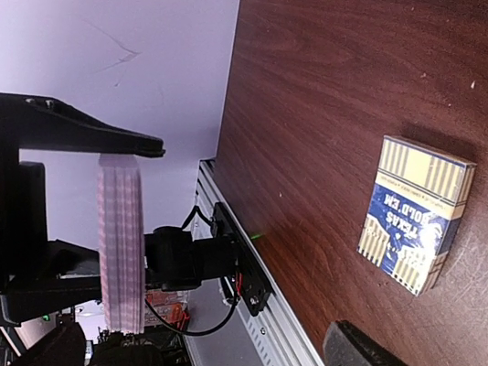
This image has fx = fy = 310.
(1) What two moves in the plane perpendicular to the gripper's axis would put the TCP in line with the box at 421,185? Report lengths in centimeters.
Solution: Right: 13.4 centimeters / up: 2.0 centimeters
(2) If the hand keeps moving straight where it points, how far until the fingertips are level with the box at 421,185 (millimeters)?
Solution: ~80 millimeters
